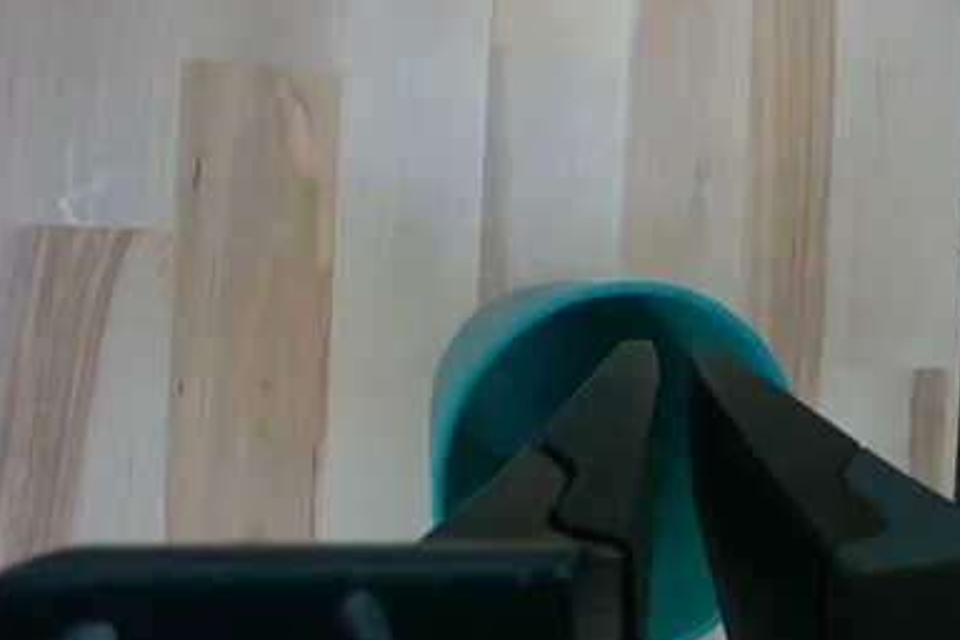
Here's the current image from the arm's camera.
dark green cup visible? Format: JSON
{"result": true}
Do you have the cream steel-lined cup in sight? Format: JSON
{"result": false}
